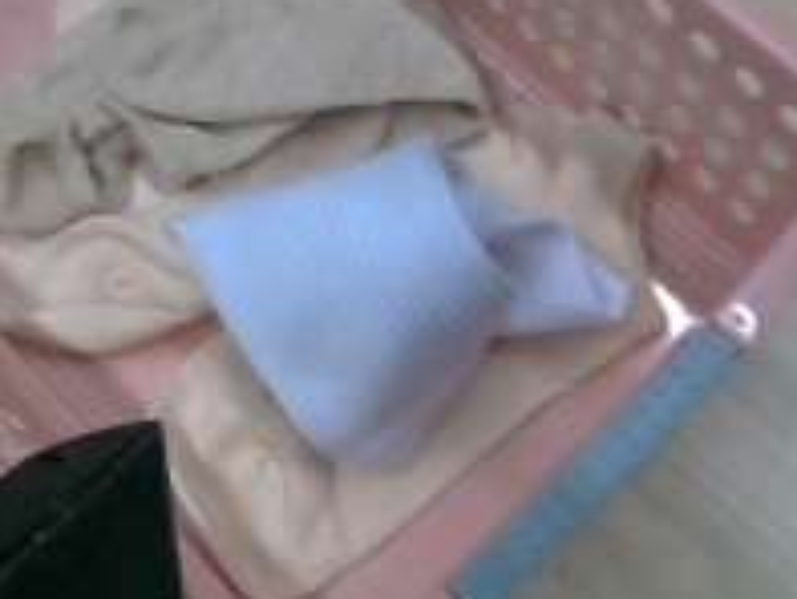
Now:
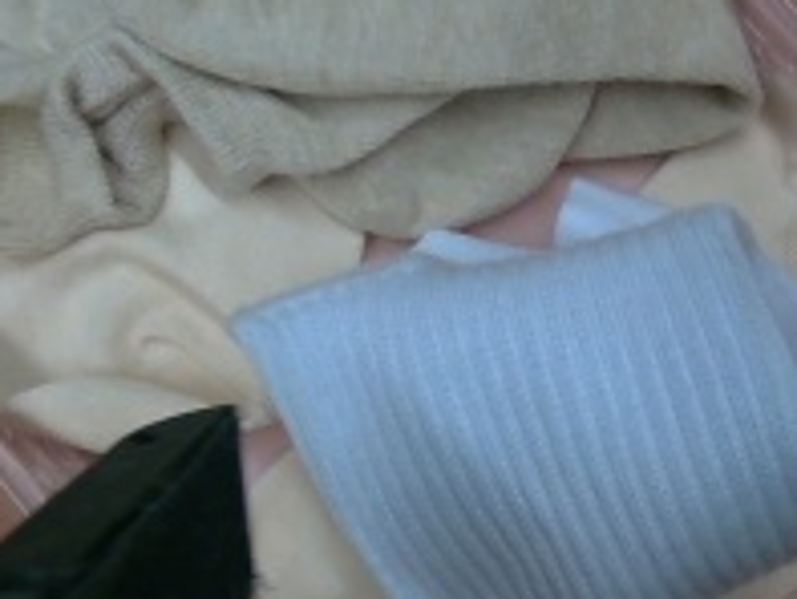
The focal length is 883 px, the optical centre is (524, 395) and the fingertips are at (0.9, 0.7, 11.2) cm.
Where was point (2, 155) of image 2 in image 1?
[25, 179]
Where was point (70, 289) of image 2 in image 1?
[67, 255]
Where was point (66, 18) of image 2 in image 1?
[69, 95]
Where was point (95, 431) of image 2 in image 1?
[82, 331]
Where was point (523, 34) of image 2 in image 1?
[340, 78]
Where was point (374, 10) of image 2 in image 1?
[253, 72]
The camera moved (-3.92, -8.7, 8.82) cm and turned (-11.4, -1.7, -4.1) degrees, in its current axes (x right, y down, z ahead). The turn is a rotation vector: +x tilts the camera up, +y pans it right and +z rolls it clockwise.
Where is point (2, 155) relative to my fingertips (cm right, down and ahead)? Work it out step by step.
Same point in image 1: (25, 179)
Lens distortion: small
Corrected for the turn = (25, 179) rotated by (11.4, 1.7, 4.1) degrees = (47, -52)
Disparity in y = -52 - 155 = -207 px
Pixels from centre = -52 - 395 = -447 px
Depth = (focal length · move down - pixels from centre · move ahead) / disparity = (883 · (-8.7) - (-447) · 8.82) / (-207) = (-7682.1 - (-3942.54)) / (-207) = -3739.56 / (-207) = 18.1 cm
Right of the camera = (x - centre x) · depth / focal length = (2 - 524) · 18.1 / 883 = -10.7 cm
Down from the camera = (y - centre y) · depth / focal length = (155 - 395) · 18.1 / 883 = -4.9 cm
Offset = (right, down, depth) - fingertips = (-10.7, -4.9, 18.1) - (0.9, 0.7, 11.2) = (-11.6, -5.6, 6.9) cm
Between the fingers? no
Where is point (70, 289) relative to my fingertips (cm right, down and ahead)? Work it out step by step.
Same point in image 1: (67, 255)
Lens distortion: small
Corrected for the turn = (67, 255) rotated by (11.4, 1.7, 4.1) degrees = (93, 37)
Disparity in y = 37 - 289 = -252 px
Pixels from centre = 37 - 395 = -358 px
Depth = (focal length · move down - pixels from centre · move ahead) / disparity = (883 · (-8.7) - (-358) · 8.82) / (-252) = (-7682.1 - (-3157.56)) / (-252) = -4524.54 / (-252) = 18.0 cm
Right of the camera = (x - centre x) · depth / focal length = (70 - 524) · 18.0 / 883 = -9.3 cm
Down from the camera = (y - centre y) · depth / focal length = (289 - 395) · 18.0 / 883 = -2.2 cm
Offset = (right, down, depth) - fingertips = (-9.3, -2.2, 18.0) - (0.9, 0.7, 11.2) = (-10.2, -2.9, 6.8) cm
Between the fingers? no
